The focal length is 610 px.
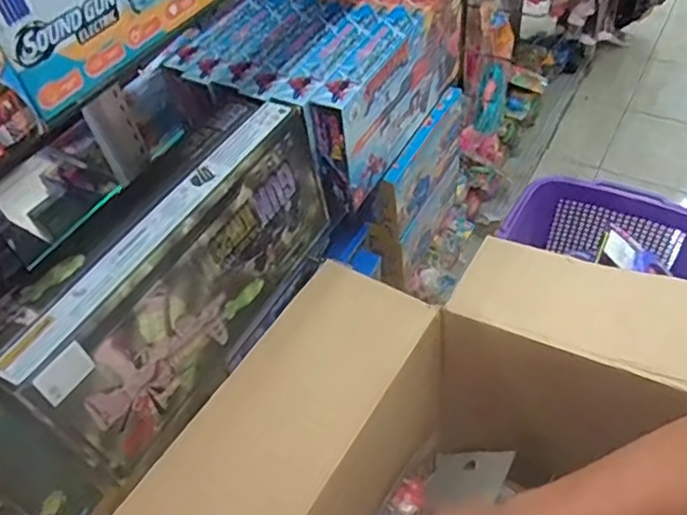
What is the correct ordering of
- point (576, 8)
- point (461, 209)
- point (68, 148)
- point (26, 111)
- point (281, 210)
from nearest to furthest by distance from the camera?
point (26, 111), point (281, 210), point (68, 148), point (461, 209), point (576, 8)

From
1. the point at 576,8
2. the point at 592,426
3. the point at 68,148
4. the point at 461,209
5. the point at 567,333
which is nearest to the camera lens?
the point at 567,333

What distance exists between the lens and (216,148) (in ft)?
2.36

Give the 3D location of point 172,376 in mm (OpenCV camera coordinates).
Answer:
(-190, 133, 693)

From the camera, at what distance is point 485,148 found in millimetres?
1882

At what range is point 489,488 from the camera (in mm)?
748

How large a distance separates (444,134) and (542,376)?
0.62 meters

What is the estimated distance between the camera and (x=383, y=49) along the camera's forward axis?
33.21 inches

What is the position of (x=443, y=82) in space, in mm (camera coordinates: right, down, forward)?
(174, -303, 1051)

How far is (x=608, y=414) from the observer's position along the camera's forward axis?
0.61m

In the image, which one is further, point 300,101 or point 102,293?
point 300,101

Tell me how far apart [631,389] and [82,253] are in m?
0.55

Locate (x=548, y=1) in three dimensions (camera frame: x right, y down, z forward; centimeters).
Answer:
(70.0, -87.5, 204.7)

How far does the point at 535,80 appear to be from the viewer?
6.775ft

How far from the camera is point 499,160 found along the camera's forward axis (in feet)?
6.34

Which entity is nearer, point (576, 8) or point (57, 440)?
point (57, 440)

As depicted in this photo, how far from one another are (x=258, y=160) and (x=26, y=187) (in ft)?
2.12

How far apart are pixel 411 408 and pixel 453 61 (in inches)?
25.12

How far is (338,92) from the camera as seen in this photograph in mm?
792

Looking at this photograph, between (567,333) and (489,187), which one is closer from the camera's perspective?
(567,333)

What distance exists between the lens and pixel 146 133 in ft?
3.85

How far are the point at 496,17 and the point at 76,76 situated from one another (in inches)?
45.52

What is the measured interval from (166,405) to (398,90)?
1.795 feet
